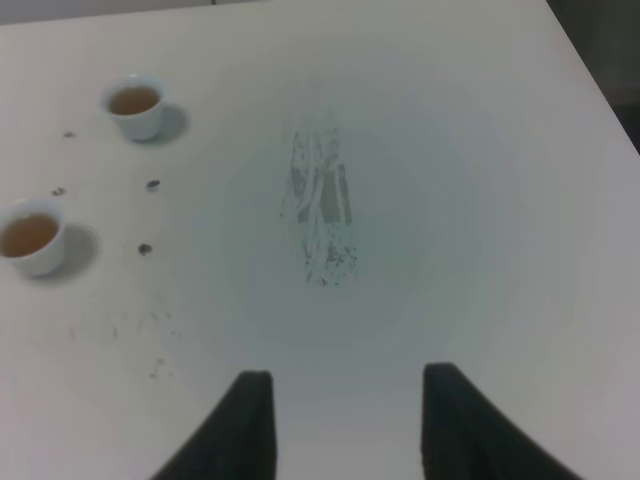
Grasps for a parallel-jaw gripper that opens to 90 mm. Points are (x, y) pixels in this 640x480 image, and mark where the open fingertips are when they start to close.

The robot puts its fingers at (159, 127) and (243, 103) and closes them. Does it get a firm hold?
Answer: No

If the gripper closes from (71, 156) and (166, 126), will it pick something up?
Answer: No

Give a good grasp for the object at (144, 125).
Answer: [[96, 133], [184, 110]]

